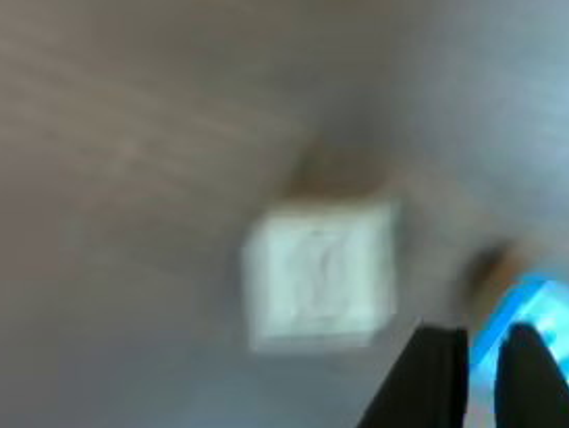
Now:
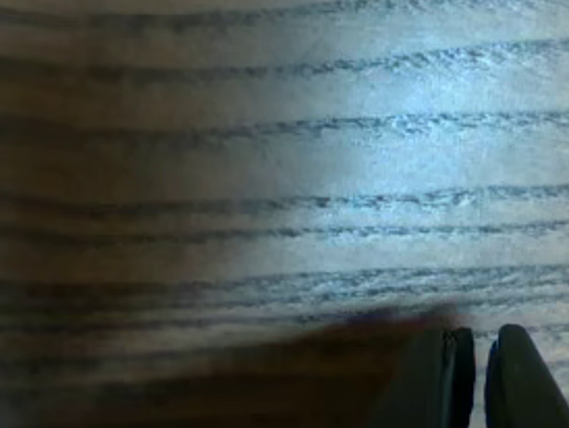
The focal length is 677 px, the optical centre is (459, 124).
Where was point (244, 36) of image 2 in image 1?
out of view
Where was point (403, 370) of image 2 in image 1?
on the gripper
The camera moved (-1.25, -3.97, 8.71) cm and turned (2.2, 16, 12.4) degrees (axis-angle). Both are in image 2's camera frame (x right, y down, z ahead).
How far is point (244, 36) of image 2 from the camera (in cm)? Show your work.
In image 1: out of view, so can't triangulate
Depth ≈ 9.7 cm
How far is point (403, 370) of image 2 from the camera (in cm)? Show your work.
In image 1: it moves with the camera, so can't triangulate
Depth ≈ 7.6 cm
